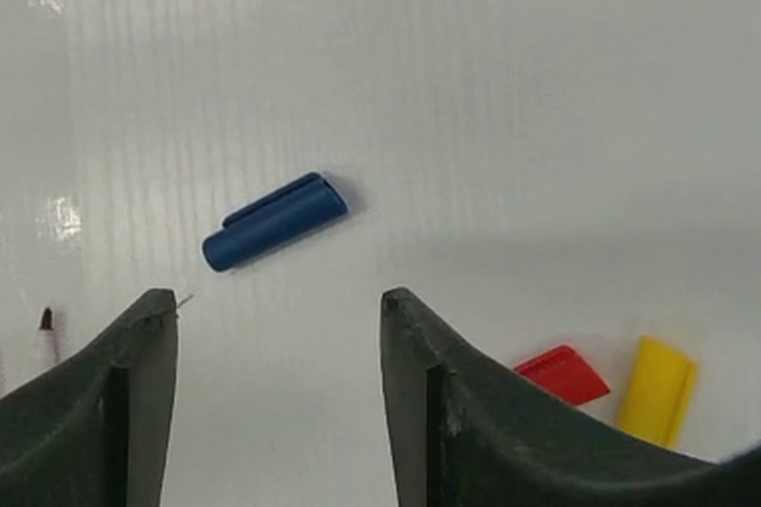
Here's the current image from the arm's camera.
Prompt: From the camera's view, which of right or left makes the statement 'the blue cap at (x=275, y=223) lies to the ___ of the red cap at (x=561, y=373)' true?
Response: Left

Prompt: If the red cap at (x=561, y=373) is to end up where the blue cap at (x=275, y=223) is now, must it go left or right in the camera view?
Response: Left

